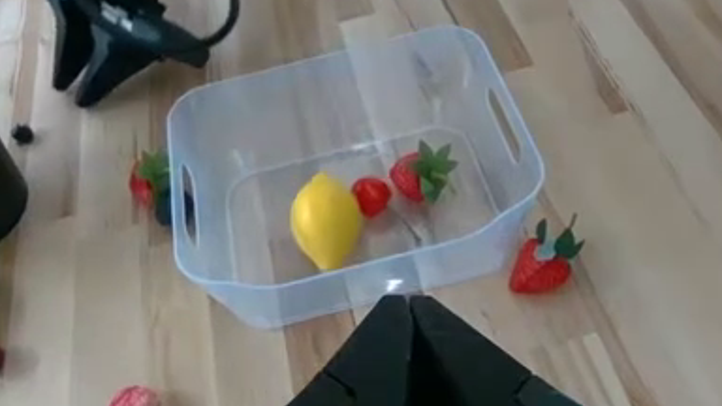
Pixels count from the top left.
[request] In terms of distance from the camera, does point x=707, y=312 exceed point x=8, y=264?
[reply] No.
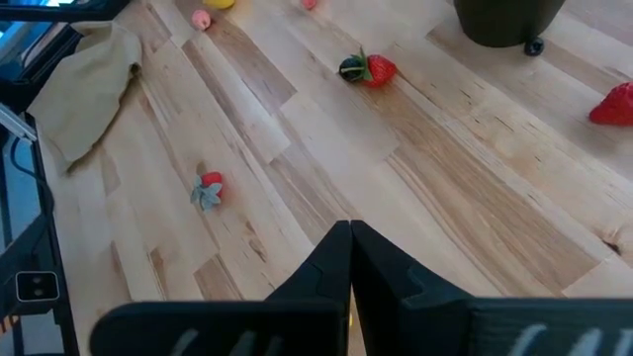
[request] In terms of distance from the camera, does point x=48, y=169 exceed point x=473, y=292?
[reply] Yes.
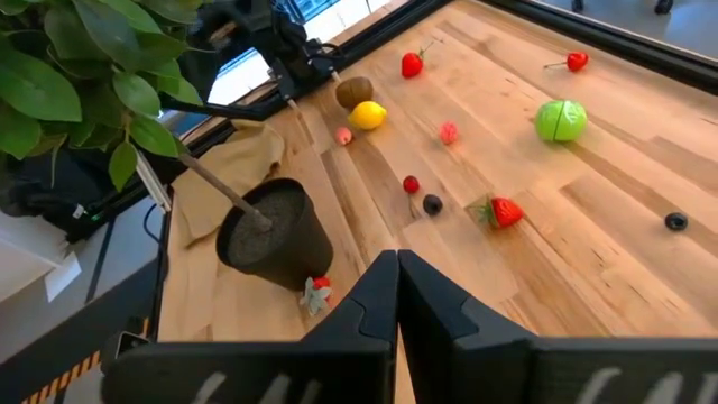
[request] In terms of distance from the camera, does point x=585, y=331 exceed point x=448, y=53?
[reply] No.
